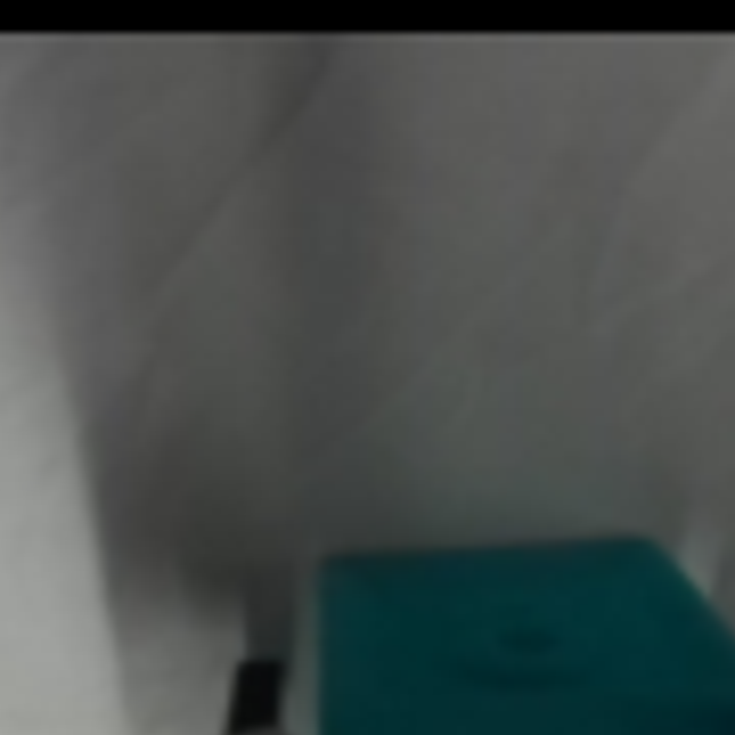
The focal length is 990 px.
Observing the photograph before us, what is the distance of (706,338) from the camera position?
6.05 inches

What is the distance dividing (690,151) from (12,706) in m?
0.137

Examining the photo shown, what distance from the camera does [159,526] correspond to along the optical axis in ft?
0.506

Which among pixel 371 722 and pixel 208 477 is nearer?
pixel 371 722

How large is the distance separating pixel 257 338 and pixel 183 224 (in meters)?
0.019

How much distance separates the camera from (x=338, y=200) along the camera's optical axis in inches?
5.85

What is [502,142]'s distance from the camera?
0.487 ft

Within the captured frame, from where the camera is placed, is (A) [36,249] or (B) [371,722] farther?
(A) [36,249]

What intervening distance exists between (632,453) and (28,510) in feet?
0.312

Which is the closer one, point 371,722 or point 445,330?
point 371,722

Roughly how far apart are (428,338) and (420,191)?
0.021m

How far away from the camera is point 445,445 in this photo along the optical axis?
0.154 metres

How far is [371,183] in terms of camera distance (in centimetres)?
14.8

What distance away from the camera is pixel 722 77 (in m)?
0.148

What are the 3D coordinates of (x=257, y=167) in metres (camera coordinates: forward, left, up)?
(0.147, 0.016, 0.028)

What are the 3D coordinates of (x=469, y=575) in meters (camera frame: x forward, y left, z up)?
(0.148, -0.016, -0.032)

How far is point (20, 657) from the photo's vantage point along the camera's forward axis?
0.514ft

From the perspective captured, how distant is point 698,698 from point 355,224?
8.0 centimetres

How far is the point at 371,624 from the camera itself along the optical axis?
12.9 centimetres

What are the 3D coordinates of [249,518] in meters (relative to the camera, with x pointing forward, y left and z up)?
(0.155, 0.019, -0.024)

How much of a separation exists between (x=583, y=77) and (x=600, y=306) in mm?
31
